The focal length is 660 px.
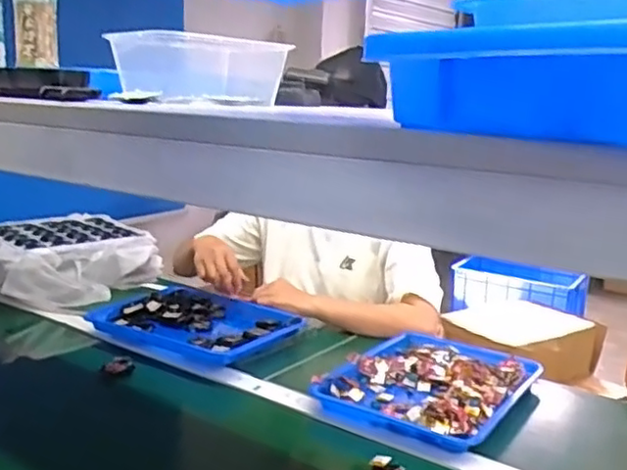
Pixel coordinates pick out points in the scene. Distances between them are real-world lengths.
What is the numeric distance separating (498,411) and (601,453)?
0.484ft

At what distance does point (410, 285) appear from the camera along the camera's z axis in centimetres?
118.8

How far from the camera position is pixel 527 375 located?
96.9 cm

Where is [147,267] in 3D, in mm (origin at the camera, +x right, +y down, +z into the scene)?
(-344, 68, 1371)

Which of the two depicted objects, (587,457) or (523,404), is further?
(523,404)

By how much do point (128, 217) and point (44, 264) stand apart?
79.6 cm

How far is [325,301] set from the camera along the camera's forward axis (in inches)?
45.52

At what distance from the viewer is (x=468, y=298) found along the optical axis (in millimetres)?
2746

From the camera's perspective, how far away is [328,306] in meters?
1.155

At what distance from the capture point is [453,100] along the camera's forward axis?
0.949 ft

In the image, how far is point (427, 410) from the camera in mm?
835

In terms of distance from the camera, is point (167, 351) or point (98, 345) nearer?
point (167, 351)

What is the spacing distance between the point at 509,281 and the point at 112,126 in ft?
8.232

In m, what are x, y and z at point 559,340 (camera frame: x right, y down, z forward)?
(0.878, 0.375, 2.356)

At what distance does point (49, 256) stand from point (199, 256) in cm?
29.1

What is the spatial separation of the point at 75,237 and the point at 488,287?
1.866 metres

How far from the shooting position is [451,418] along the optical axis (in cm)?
82.3

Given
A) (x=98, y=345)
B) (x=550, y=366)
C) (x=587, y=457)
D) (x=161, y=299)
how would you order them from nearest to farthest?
1. (x=587, y=457)
2. (x=161, y=299)
3. (x=98, y=345)
4. (x=550, y=366)

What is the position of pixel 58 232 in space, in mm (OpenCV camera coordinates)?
(-515, -5, 1335)

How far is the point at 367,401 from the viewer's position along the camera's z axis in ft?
2.961

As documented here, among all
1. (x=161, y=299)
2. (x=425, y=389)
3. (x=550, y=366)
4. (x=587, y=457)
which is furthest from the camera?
(x=550, y=366)

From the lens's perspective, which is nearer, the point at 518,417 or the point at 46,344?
the point at 518,417

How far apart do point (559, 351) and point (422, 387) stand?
1576 mm
